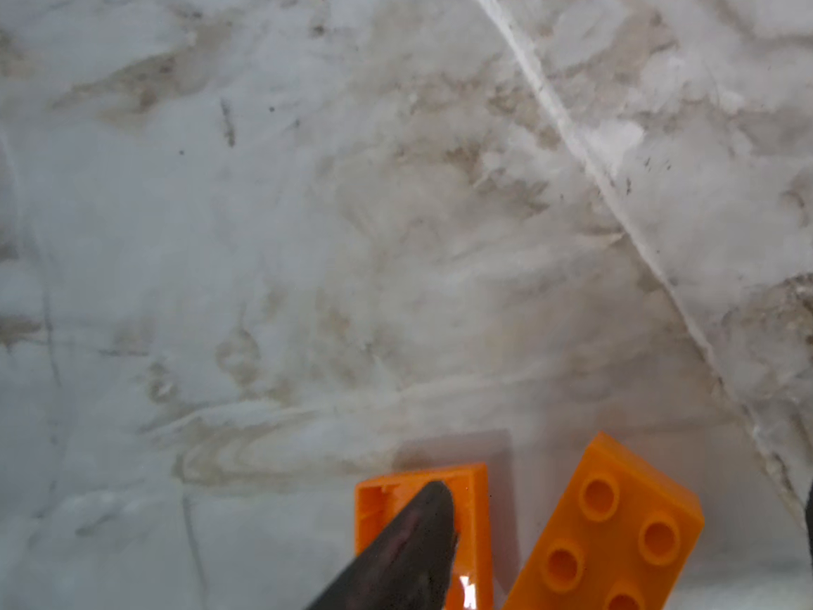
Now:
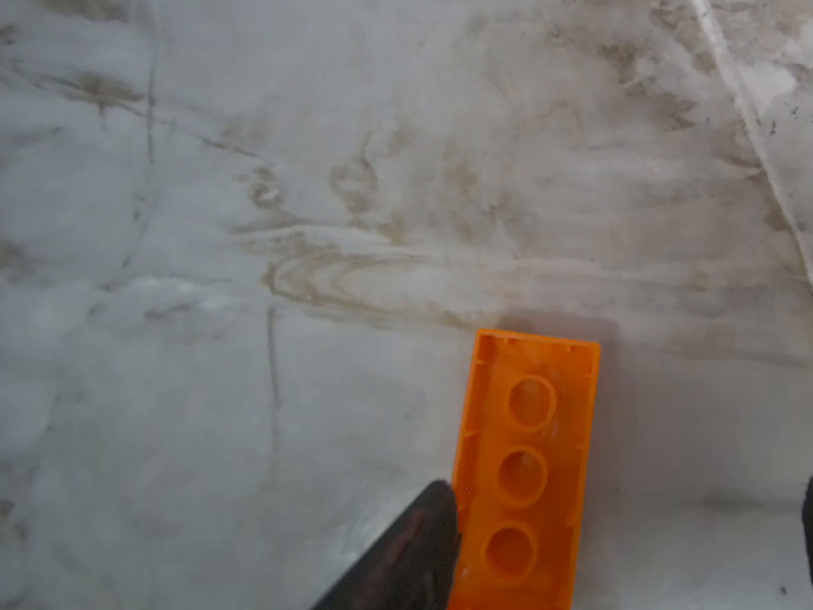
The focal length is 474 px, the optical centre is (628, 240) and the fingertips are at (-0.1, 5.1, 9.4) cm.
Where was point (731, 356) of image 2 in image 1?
[625, 435]
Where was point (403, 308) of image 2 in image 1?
[303, 467]
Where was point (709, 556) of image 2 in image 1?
out of view
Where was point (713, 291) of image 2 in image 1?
[596, 372]
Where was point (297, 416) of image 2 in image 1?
[225, 598]
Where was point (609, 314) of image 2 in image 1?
[497, 423]
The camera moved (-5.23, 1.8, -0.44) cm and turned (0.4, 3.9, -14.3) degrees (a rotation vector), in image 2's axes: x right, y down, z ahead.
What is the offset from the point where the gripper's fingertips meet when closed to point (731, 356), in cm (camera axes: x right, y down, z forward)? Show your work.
Match in image 1: (625, 435)
Lens distortion: small
With the camera's turn undone = (625, 435) rotated by (-0.4, -3.9, 14.3) degrees = (544, 429)
Parallax in x = 544 - 731 = -187 px
Pixels from centre = 544 - 628 = -84 px
Depth = (focal length * move right - pixels from centre * move ahead) / parallax = (474 * (-5.23) - (-84) * (-0.44)) / (-187) = (-2479.02 - 36.96) / (-187) = -2515.98 / (-187) = 13.5 cm
Right of the camera ~ 2.9 cm
Down from the camera ~ 3.1 cm
Offset = (right, down, depth) - fingertips = (2.9, 3.1, 13.5) - (-0.1, 5.1, 9.4) = (3.0, -2.0, 4.1) cm
Is that point where the fingertips would close? no
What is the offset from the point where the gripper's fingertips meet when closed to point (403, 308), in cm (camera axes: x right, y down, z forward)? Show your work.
Match in image 1: (303, 467)
Lens distortion: small
With the camera's turn undone = (303, 467) rotated by (-0.4, -3.9, 14.3) degrees = (202, 387)
Parallax in x = 202 - 403 = -201 px
Pixels from centre = 202 - 628 = -426 px
Depth = (focal length * move right - pixels from centre * move ahead) / parallax = (474 * (-5.23) - (-426) * (-0.44)) / (-201) = (-2479.02 - 187.44) / (-201) = -2666.46 / (-201) = 13.3 cm
Right of the camera = (x - centre x) * depth / focal length = (403 - 628) * 13.3 / 474 = -6.3 cm
Down from the camera = (y - centre y) * depth / focal length = (308 - 240) * 13.3 / 474 = 1.9 cm
Offset = (right, down, depth) - fingertips = (-6.3, 1.9, 13.3) - (-0.1, 5.1, 9.4) = (-6.2, -3.2, 3.9) cm
Is that point where the fingertips would close? no
